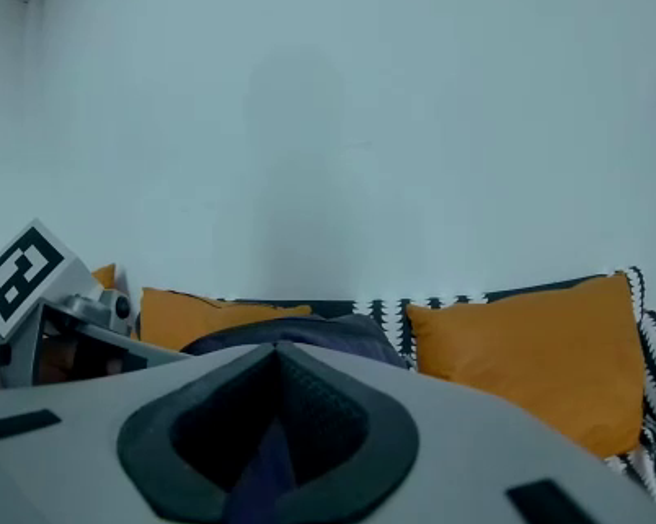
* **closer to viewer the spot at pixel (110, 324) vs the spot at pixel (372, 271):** the spot at pixel (110, 324)
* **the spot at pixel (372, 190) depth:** 0.549 metres
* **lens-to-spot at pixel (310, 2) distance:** 0.397 metres
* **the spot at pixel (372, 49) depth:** 0.431 metres
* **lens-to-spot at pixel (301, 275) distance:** 0.658 metres
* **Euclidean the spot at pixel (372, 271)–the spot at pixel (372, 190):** 0.198 metres
